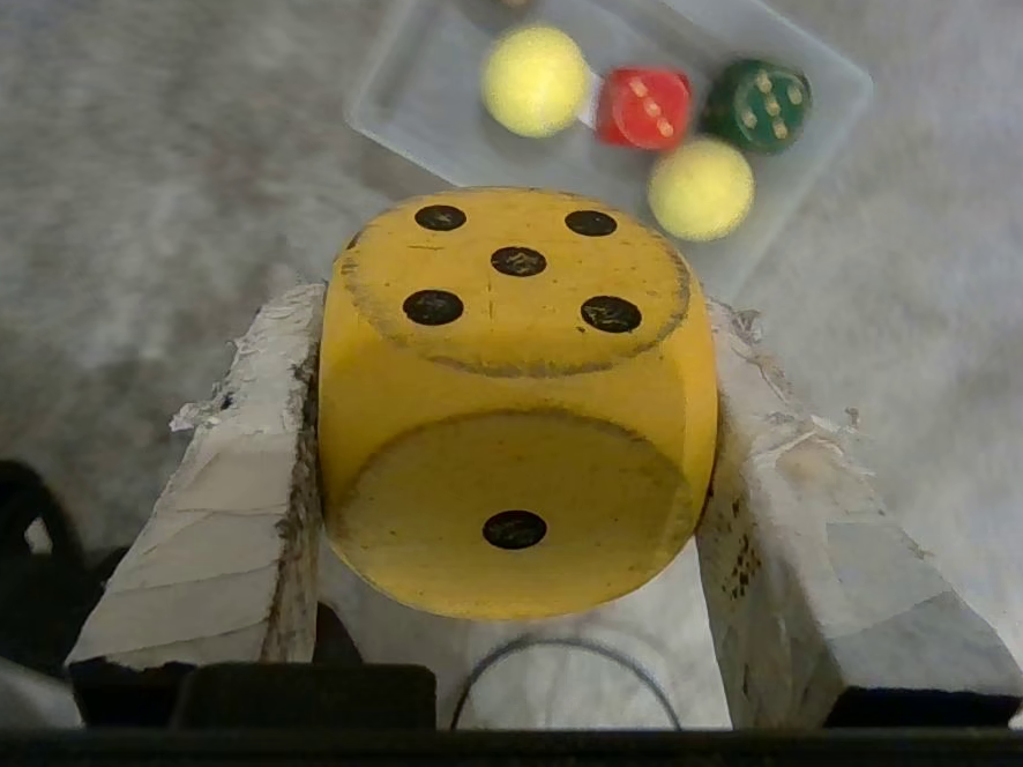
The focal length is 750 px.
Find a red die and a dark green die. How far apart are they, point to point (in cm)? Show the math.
Red die: pixel (642, 112), depth ≈ 45.7 cm
Dark green die: pixel (760, 101), depth ≈ 45.8 cm
Gap across the image ≈ 7.4 cm
Depth gap = 45.8 − 45.7 = 0.1 cm
Total distance = √(gap across the image² + depth gap²) = √(7.4² + 0.1²) = 7.4 cm
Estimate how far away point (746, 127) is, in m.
0.464
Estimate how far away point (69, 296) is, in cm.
53.0
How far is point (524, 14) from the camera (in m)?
0.483
